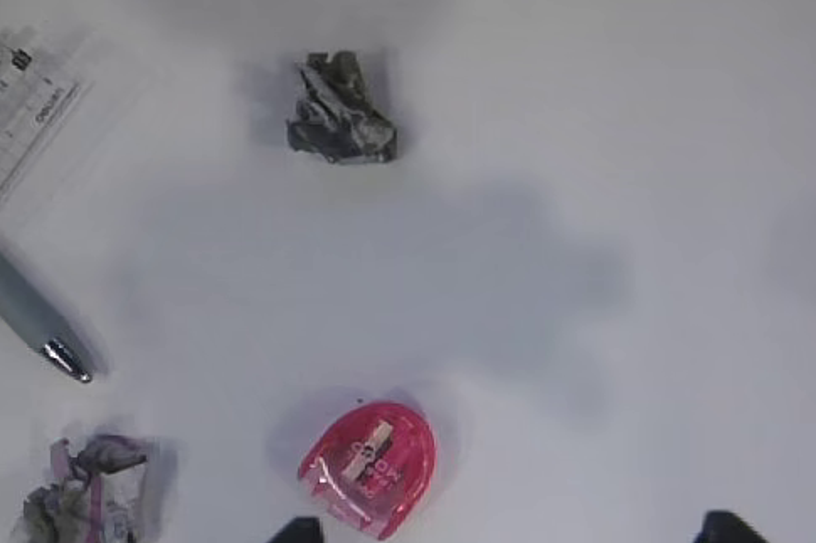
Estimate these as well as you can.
Annotating this image, I draw a line starting at the gripper and ending at the red pencil sharpener @ (367, 471). Does it head left or right?
A) right
B) left
B
Suppose a detector swapped the horizontal pixel positions of the red pencil sharpener @ (367, 471) and the pen @ (0, 286), with x growing rightward. Would the x-value it gives the red pencil sharpener @ (367, 471) be too large or too small?
A) too small
B) too large
A
Counting pixel rows from the top of the image, which of the red pencil sharpener @ (367, 471) or the pen @ (0, 286) has the lower row index?
A) the pen
B) the red pencil sharpener
A
Would it be wrong to say the gripper is to the left of the pen @ (0, 286) in the wrist camera image?
A) no
B) yes
B
